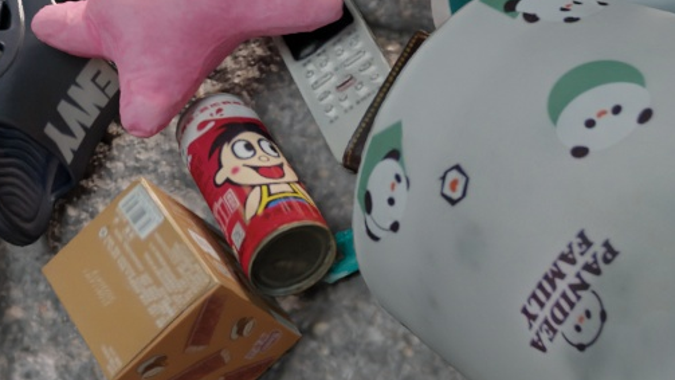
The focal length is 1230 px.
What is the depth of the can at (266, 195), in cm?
72.4
